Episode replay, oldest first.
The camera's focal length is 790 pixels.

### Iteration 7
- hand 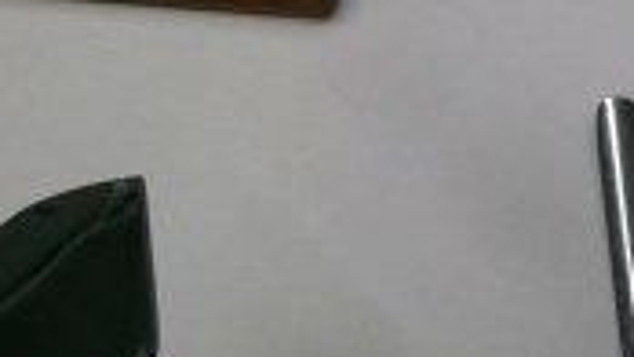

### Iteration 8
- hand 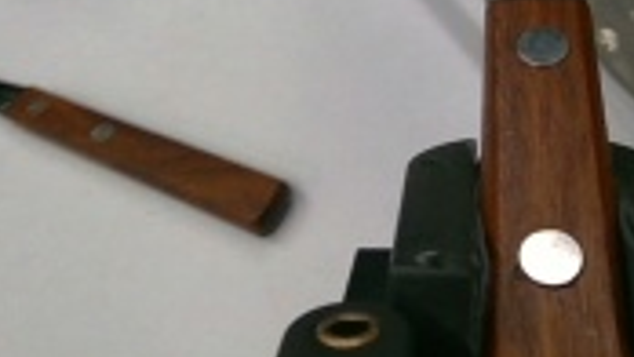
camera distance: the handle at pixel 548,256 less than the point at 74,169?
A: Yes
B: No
A
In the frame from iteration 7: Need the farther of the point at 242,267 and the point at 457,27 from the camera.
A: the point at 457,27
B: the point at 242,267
A
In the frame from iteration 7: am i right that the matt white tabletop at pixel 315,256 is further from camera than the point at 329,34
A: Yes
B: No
B
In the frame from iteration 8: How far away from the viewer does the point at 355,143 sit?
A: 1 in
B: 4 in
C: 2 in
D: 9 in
D
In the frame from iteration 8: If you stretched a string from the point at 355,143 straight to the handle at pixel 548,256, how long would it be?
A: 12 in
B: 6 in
B
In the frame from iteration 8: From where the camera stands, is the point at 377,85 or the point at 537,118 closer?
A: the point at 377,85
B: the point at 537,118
B
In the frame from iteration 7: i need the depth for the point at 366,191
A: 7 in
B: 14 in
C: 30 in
A
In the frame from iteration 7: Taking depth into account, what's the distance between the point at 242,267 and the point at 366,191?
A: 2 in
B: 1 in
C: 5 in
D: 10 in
B
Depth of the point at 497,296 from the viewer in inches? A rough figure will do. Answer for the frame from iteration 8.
3 in
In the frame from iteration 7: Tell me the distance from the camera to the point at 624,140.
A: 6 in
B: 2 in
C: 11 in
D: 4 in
A
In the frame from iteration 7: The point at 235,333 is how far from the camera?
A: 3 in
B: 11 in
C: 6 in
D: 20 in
C
